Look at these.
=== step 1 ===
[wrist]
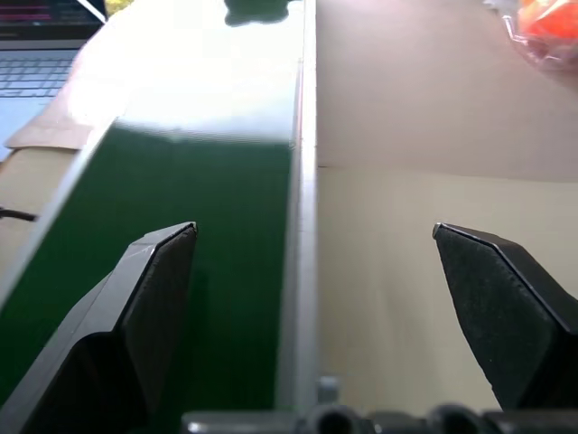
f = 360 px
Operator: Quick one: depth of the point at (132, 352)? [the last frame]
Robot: 62 millimeters
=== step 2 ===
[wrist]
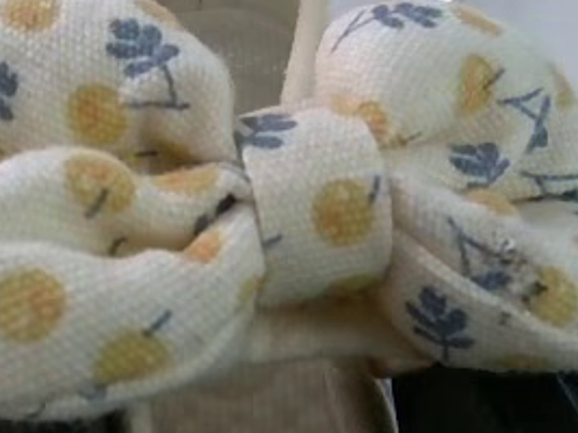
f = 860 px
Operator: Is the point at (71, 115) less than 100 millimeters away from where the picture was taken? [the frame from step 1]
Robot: No
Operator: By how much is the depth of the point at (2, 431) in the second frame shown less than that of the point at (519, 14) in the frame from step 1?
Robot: 287 millimeters
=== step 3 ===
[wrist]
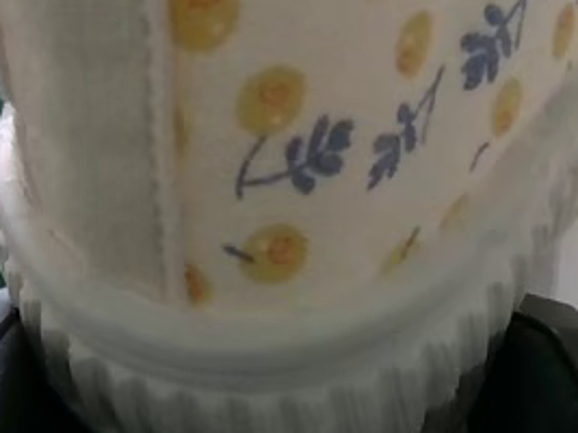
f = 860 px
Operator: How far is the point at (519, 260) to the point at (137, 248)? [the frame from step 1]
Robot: 80 millimeters
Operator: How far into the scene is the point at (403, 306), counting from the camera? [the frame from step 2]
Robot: 68 millimeters
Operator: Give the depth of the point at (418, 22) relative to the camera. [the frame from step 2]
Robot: 75 millimeters
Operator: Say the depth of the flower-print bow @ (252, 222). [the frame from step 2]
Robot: 63 millimeters
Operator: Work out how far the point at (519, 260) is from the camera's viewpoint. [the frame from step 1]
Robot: 73 millimeters
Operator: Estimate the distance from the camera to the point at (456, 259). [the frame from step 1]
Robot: 93 millimeters
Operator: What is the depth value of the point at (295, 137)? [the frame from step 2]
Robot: 67 millimeters
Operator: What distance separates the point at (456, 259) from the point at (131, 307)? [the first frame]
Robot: 78 millimeters
